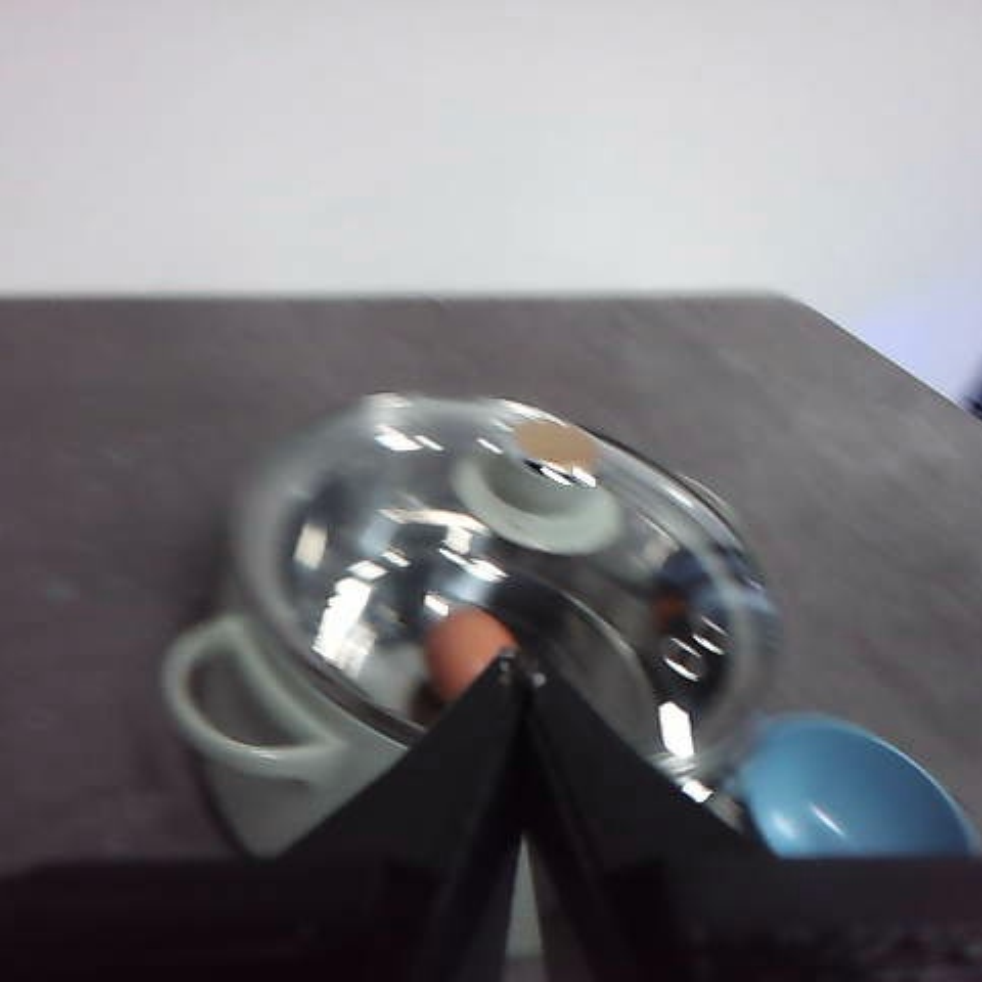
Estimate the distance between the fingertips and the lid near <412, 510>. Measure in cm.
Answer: It's 33.1 centimetres.
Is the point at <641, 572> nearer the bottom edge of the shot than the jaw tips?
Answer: No.
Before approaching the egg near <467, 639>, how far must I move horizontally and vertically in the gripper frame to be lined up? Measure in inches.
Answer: It's 1.0 inches left and 5.8 inches down.
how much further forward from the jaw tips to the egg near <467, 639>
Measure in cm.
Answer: Close to 28.1 centimetres.
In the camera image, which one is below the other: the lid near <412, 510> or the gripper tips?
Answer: In the camera image, the gripper tips are below the lid near <412, 510>.
